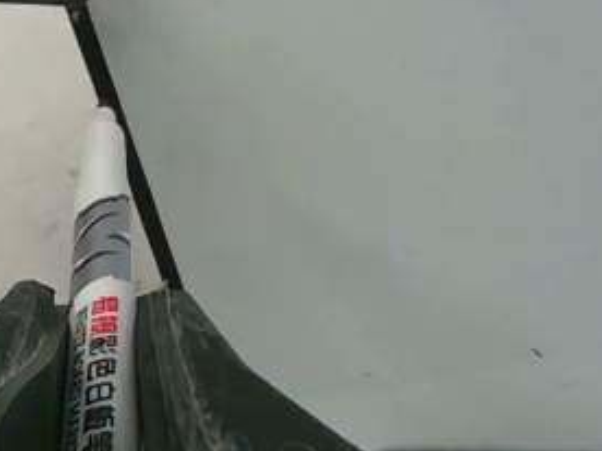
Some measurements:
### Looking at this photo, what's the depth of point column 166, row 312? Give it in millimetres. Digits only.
124

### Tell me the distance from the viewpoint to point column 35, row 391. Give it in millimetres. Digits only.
96

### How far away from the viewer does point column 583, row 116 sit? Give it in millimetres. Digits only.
235

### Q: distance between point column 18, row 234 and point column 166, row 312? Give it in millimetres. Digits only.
340

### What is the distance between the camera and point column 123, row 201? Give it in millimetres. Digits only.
156

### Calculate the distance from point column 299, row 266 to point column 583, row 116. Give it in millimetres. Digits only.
83

